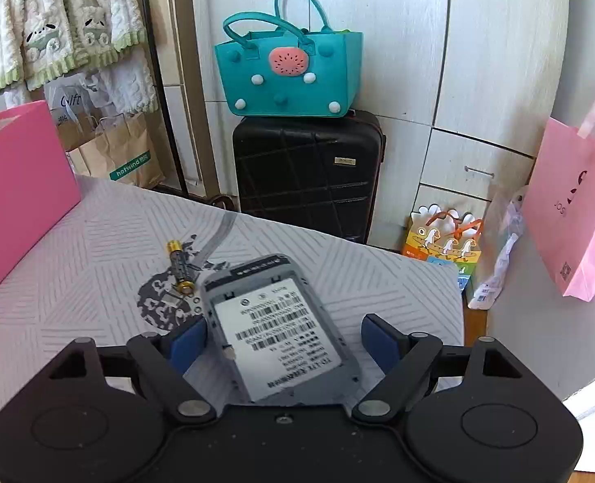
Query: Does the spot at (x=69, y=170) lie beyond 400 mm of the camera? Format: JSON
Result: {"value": false}
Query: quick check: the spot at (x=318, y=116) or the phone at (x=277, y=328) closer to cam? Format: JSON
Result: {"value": "phone at (x=277, y=328)"}
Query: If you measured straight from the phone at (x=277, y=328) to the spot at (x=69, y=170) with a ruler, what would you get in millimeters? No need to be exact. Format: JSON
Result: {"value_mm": 243}
